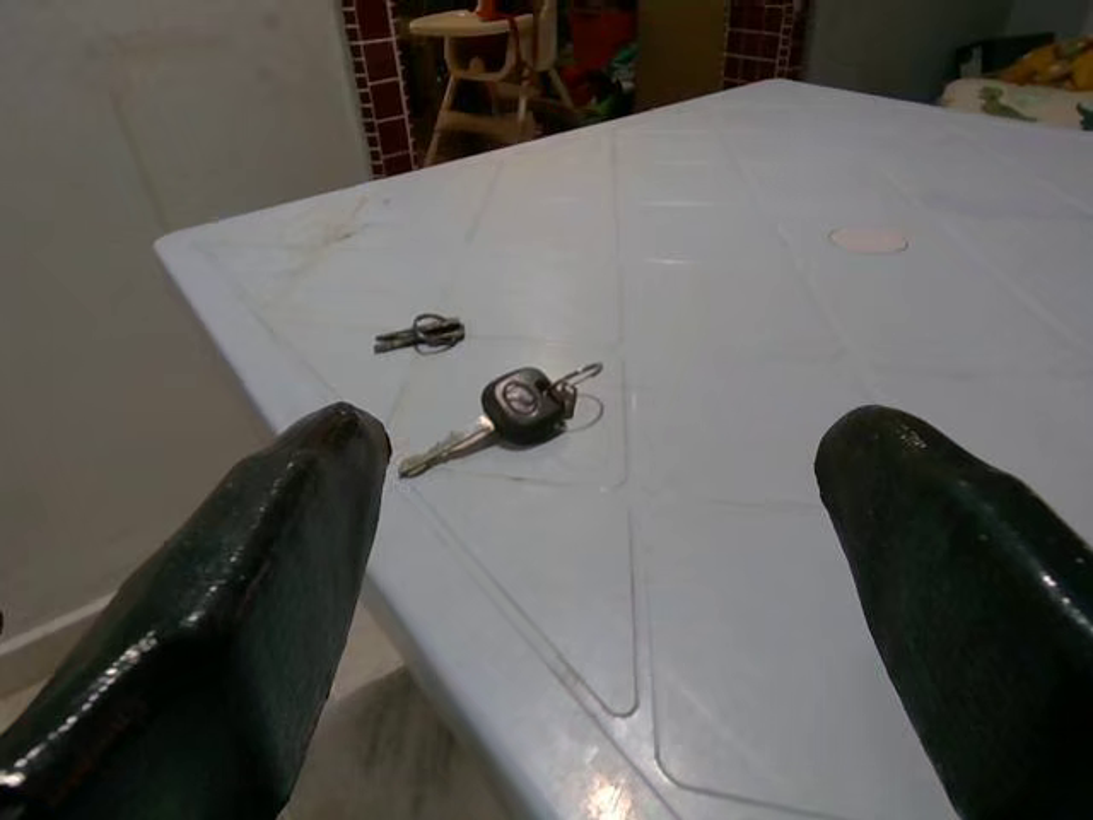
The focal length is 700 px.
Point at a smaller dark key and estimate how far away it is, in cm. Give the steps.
Pixel: (521, 405)
Edge pixels: (506, 375), (542, 441)
Apparent span = √((542 - 506)² + (441 - 375)²) = 75 px
Physical span ≈ 3.6 cm
Distance = focal length · physical span / apparent span = 700 · 3.6 / 75 = 33.6 cm
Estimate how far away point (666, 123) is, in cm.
81.5
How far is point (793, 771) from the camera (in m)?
0.18
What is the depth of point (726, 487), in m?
0.28
